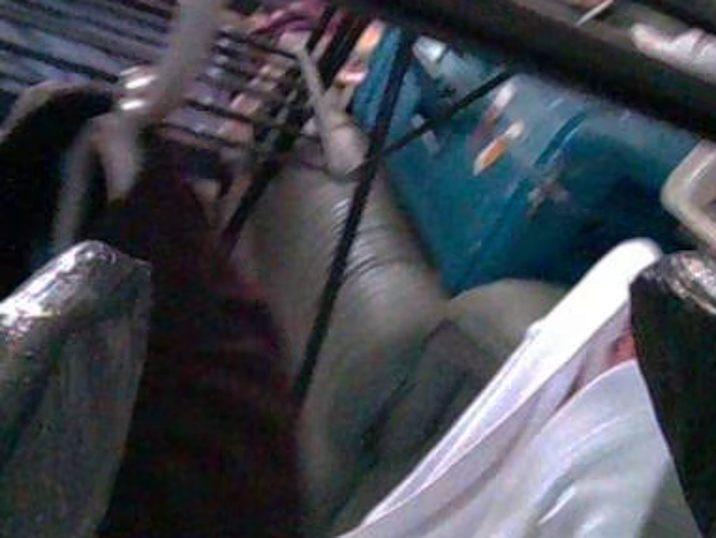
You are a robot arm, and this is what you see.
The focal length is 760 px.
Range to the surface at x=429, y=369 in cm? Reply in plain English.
From where the picture was taken, the surface at x=429, y=369 is about 78.3 cm away.
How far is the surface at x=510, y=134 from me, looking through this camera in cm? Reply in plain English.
The surface at x=510, y=134 appears at a camera distance of 82.2 cm.
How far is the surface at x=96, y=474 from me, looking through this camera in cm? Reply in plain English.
In this image, the depth of the surface at x=96, y=474 is roughly 8.4 cm.
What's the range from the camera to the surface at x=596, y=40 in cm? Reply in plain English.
In camera coordinates, the surface at x=596, y=40 has a depth of 21.5 cm.
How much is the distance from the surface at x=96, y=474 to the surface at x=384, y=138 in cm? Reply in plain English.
The surface at x=96, y=474 and the surface at x=384, y=138 sit about 76.6 cm from each other.
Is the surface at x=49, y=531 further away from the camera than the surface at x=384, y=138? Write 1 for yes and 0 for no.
0
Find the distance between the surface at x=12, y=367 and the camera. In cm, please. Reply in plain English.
The surface at x=12, y=367 is at a depth of 6.6 cm.
